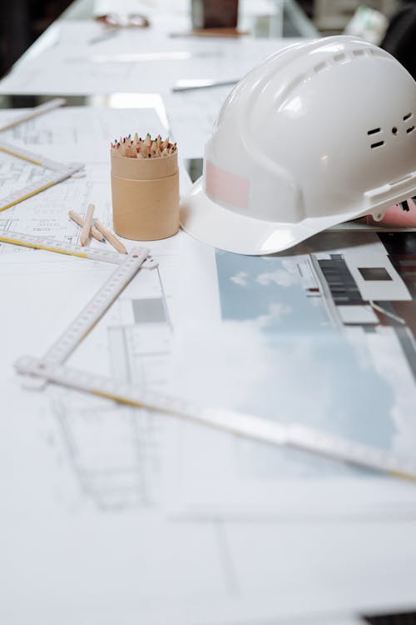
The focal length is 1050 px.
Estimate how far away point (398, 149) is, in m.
1.263
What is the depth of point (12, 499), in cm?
93.8
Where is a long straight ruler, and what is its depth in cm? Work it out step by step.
Pixel: (98, 305)
Edges: (49, 362), (146, 249)
Size in the image = sqrt((146 - 49)**2 + (362 - 249)**2) = 149 px
Actual size ~ 16.4 cm
Depth = focal length * actual size / size in the image = 1050 * 16.4 / 149 = 115.6 cm
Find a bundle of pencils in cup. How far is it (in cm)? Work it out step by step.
Pixel: (142, 147)
Edges: (110, 146), (176, 147)
Size in the image = sqrt((176 - 110)**2 + (147 - 146)**2) = 66 px
Actual size ~ 8.1 cm
Depth = focal length * actual size / size in the image = 1050 * 8.1 / 66 = 128.9 cm
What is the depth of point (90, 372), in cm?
106.0
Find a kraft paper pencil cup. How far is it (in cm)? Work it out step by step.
Pixel: (145, 197)
Edges: (142, 158), (148, 240)
Size in the image = sqrt((148 - 142)**2 + (240 - 158)**2) = 82 px
Actual size ~ 10.0 cm
Depth = focal length * actual size / size in the image = 1050 * 10.0 / 82 = 128.0 cm
